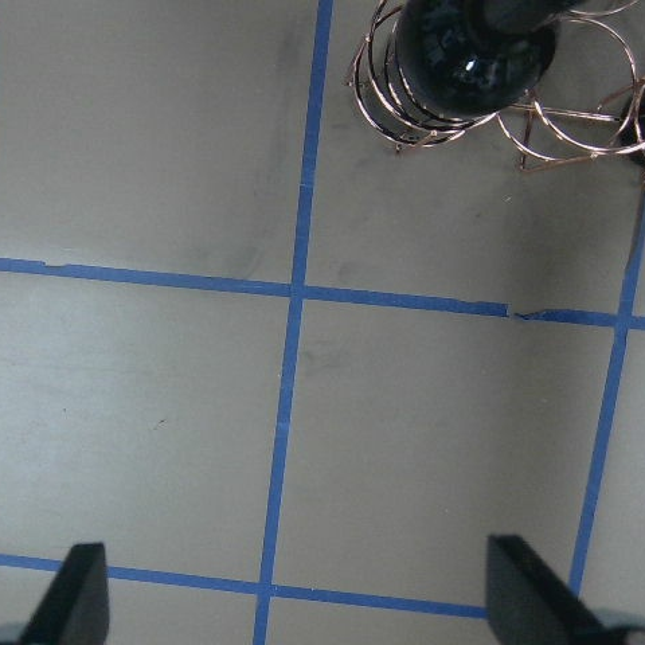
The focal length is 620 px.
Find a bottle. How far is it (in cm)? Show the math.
Position in the image: (468, 54)
Edge pixels: (395, 59), (551, 59)
Size in the image = 551 - 395 = 156 px
True size: about 6.8 cm
Depth = focal length * true size / size in the image = 620 * 6.8 / 156 = 27.0 cm
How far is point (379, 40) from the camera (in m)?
0.432
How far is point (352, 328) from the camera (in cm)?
46.1
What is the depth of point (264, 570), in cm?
49.1
